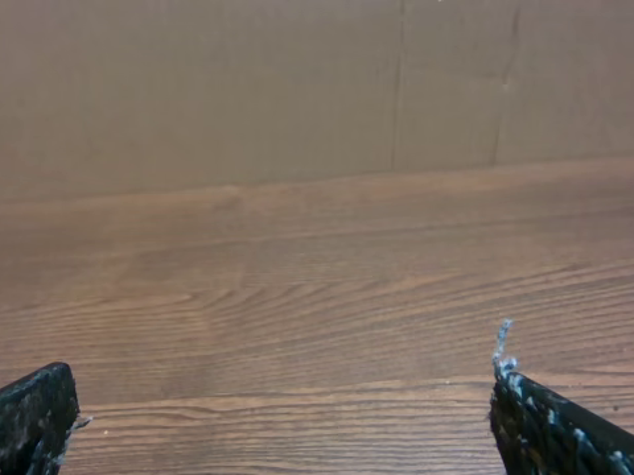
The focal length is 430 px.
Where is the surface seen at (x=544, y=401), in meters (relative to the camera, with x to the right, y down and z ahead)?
(0.042, 0.030, 0.081)

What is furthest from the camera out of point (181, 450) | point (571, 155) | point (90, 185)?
point (571, 155)

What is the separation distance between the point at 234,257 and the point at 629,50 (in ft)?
1.876

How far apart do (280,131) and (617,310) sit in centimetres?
42.0

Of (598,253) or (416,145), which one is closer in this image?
(598,253)

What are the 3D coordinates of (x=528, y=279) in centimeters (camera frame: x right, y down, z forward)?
(19.0, 3.7, 39.7)

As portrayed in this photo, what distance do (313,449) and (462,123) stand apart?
19.20 inches

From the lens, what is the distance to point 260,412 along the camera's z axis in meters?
0.283

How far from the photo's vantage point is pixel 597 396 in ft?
0.946

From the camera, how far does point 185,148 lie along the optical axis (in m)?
0.579

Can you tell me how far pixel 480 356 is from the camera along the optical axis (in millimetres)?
320

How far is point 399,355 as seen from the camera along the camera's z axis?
324 mm

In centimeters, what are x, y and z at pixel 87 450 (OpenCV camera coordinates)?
(-14.5, 13.6, 26.1)

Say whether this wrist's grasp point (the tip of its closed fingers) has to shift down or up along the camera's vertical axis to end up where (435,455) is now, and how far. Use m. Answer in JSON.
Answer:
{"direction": "down", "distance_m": 0.094}

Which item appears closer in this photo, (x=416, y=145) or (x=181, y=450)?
(x=181, y=450)

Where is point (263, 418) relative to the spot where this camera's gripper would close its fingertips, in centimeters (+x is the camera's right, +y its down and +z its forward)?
(-2.8, 8.5, 18.4)

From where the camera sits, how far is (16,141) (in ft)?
1.809

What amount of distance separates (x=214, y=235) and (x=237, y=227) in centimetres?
2.9

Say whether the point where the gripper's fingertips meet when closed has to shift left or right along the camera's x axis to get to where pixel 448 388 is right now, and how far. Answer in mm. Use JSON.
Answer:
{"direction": "right", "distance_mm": 96}

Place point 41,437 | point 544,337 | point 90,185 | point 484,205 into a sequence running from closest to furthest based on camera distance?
point 41,437 → point 544,337 → point 484,205 → point 90,185

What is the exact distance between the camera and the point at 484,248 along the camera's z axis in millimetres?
443

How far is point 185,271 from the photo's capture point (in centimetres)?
43.1

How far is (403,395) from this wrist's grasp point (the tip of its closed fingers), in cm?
22.0

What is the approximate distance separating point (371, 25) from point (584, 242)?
344 mm

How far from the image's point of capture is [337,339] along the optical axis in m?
0.340

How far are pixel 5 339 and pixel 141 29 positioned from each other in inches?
14.91

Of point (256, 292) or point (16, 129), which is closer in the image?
point (256, 292)
